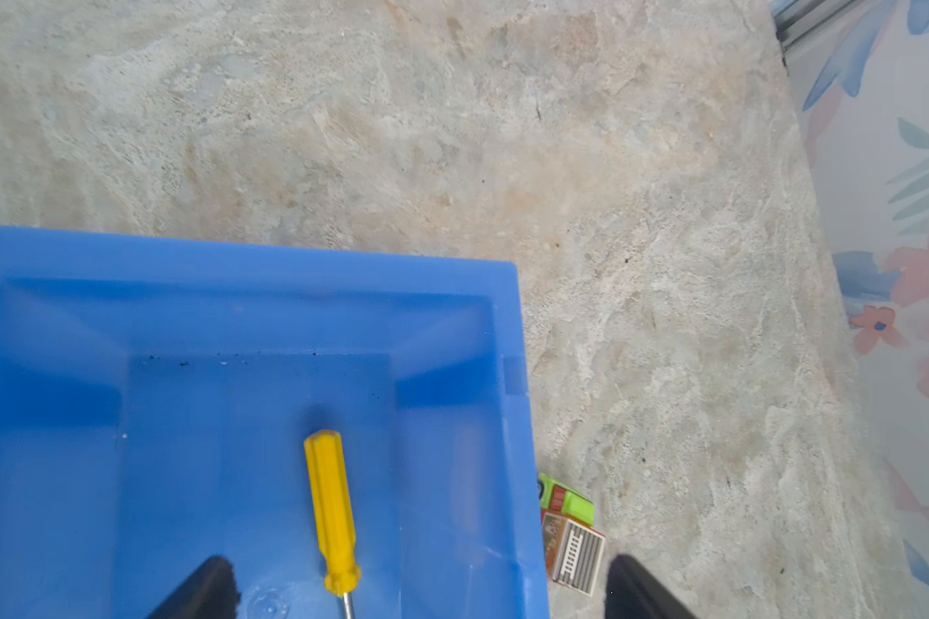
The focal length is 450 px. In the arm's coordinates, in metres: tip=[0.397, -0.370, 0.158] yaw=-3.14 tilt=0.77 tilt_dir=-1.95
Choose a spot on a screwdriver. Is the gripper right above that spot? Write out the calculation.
Screwdriver: at (326, 467)
Going straight down, the gripper lands at: (325, 503)
Error right in the picture ≈ -0.001 m
Error up in the picture ≈ 0.015 m
Picture right, in the arm's axes = (cos(yaw), sin(yaw)) = (cos(-3.14), sin(-3.14)) = (-1.000, -0.002)
Picture up, in the arm's axes = (-sin(yaw), cos(yaw)) = (0.002, -1.000)
Move = error right × picture right + error up × picture up = -0.001 × (-1.000, -0.002) + 0.015 × (0.002, -1.000) = (0.001, -0.015) m
New position = tip + move = (0.397, -0.370) + (0.001, -0.015) = (0.398, -0.385) m
Distance to move = √(0.001² + (-0.015)²) = 0.015 m
Lined up (within 0.02 m)? 0.015 < 0.02, so yes
